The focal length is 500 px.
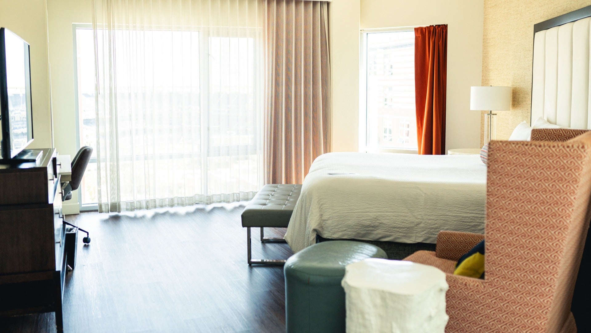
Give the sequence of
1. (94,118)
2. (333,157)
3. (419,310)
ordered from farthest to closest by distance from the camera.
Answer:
(94,118)
(333,157)
(419,310)

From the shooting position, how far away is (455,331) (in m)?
1.97

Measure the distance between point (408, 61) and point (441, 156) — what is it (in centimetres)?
191

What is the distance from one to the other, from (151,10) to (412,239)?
373 centimetres

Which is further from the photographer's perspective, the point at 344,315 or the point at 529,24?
the point at 529,24

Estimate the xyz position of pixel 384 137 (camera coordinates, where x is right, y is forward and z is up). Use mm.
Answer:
(1124, 6273, 360)

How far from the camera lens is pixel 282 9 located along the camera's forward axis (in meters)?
5.54

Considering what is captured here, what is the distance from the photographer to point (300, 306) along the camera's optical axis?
7.20ft

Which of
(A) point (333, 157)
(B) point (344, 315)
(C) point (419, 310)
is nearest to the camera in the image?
(C) point (419, 310)

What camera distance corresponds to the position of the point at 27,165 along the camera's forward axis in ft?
8.65

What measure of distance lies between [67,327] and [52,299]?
0.17m

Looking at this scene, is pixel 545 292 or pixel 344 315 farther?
pixel 344 315

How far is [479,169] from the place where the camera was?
3.64 metres

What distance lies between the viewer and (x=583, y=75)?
3.73m

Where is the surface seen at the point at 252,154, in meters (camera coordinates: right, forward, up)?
(-0.49, 5.70, 0.14)

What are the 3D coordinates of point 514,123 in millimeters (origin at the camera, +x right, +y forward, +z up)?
(2239, 5066, 439)

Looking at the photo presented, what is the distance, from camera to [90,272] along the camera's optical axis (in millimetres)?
3555

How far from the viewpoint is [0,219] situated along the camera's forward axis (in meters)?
2.48

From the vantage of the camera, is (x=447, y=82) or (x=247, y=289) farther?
(x=447, y=82)

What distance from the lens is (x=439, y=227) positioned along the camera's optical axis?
9.75 feet

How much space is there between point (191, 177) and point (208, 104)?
82 centimetres

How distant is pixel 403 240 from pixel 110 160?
3430 mm

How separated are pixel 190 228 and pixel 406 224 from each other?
2.38 m
